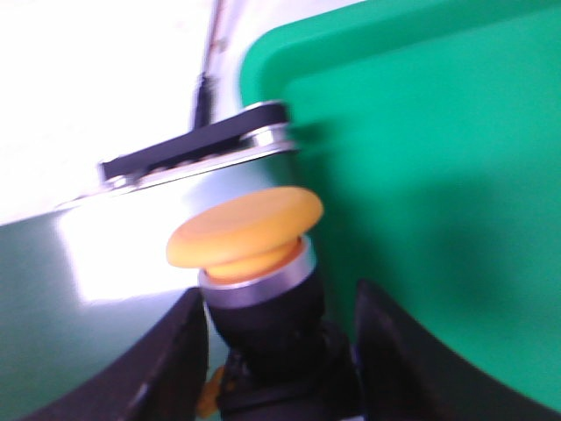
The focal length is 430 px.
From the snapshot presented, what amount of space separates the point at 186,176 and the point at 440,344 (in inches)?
6.25

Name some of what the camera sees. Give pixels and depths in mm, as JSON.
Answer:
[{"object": "dark metal bracket", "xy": [192, 150], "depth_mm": 226}, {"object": "green tray", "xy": [439, 159], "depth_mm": 265}, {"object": "green conveyor belt", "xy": [52, 324], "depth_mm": 222}, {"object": "button", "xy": [245, 230], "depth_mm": 100}]

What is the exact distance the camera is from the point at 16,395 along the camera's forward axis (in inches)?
8.77

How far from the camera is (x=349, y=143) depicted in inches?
10.76

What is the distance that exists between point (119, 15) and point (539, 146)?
0.29 metres

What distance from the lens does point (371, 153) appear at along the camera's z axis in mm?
271

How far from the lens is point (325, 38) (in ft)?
0.84

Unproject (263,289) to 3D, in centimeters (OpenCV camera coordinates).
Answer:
(-0.3, 2.1, 9.9)

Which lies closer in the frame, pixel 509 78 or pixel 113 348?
pixel 113 348

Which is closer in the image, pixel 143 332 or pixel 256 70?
pixel 143 332

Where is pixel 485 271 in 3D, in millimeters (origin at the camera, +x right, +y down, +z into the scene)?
(122, 42, 256)

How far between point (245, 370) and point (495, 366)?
20.6 cm

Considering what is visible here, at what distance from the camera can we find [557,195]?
25.3 centimetres

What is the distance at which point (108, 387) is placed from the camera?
2.85 inches

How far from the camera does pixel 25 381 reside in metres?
0.22

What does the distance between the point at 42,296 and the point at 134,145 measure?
11.5cm

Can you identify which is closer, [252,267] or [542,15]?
[252,267]

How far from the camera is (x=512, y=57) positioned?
263 mm
